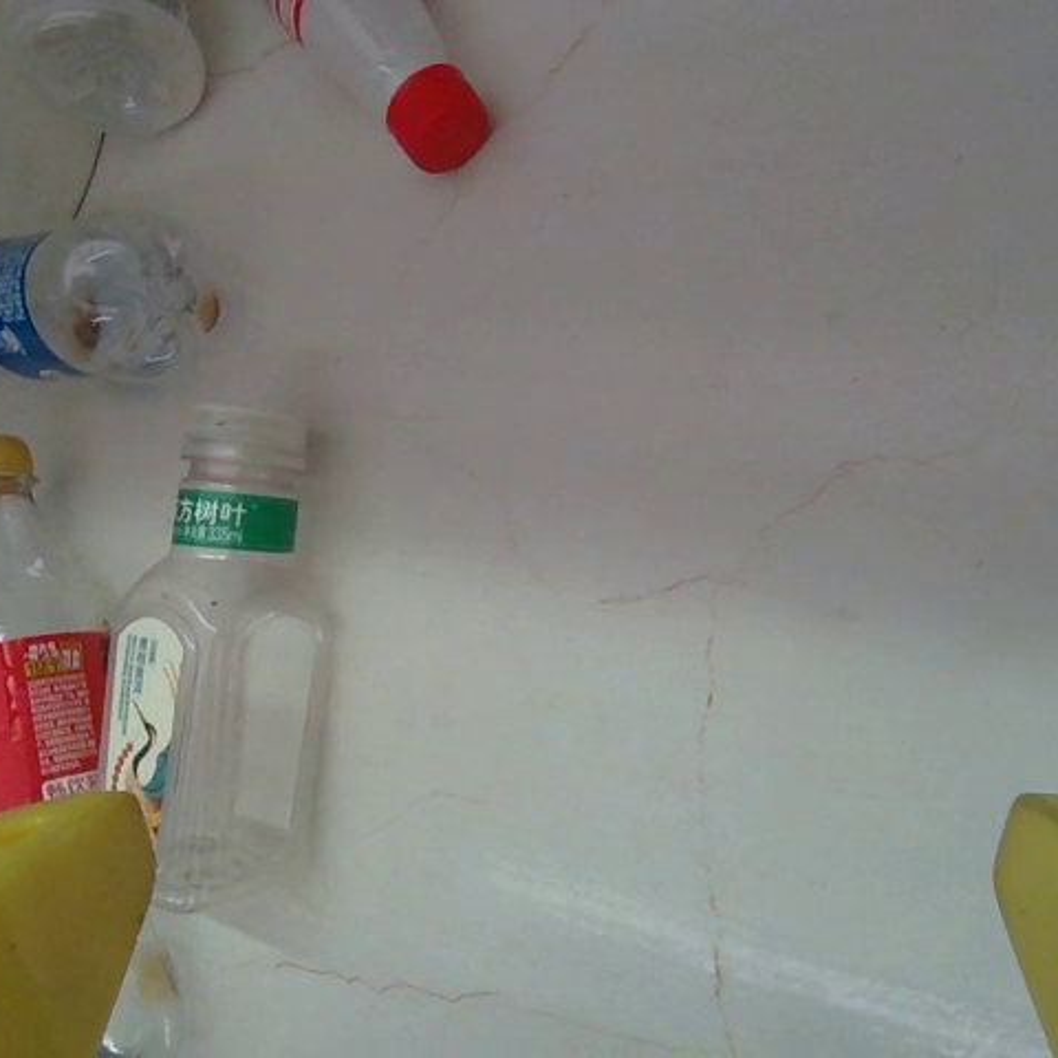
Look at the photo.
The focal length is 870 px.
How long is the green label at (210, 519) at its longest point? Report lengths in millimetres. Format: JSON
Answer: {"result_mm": 38}
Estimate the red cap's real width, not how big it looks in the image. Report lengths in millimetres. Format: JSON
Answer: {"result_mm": 30}
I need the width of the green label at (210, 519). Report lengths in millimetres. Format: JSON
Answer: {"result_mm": 18}
